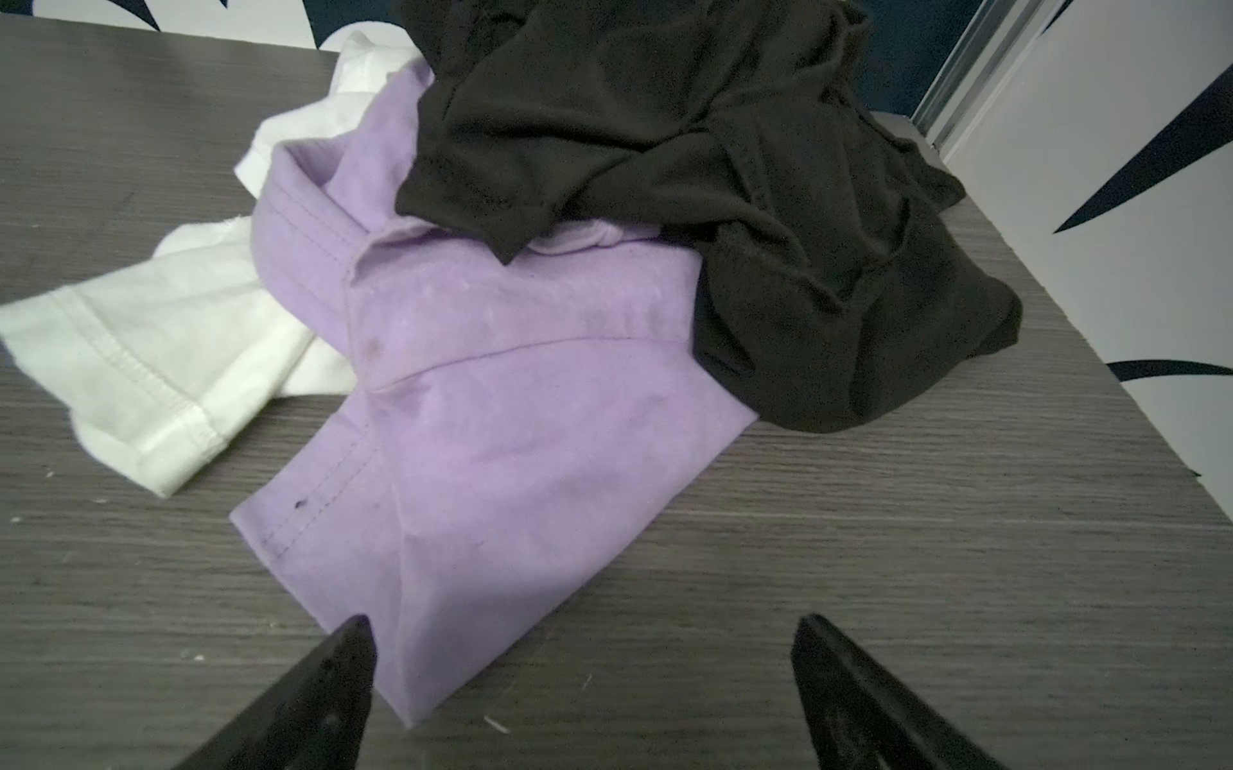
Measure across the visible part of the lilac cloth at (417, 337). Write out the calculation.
Actual span ≈ 16.8 cm
Edge pixels: (270, 171), (612, 558)
Apparent span = √((612 - 270)² + (558 - 171)²) = 516 px
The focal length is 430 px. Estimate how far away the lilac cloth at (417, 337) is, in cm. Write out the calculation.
Distance from the camera = focal length · actual span / apparent span = 430 · 16.8 / 516 = 14.0 cm
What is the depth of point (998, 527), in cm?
15.8
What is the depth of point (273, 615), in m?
0.122
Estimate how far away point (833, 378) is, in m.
0.141
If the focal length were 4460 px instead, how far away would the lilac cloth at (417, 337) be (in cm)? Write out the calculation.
Distance from the camera = focal length · actual span / apparent span = 4460 · 16.8 / 516 = 145.2 cm
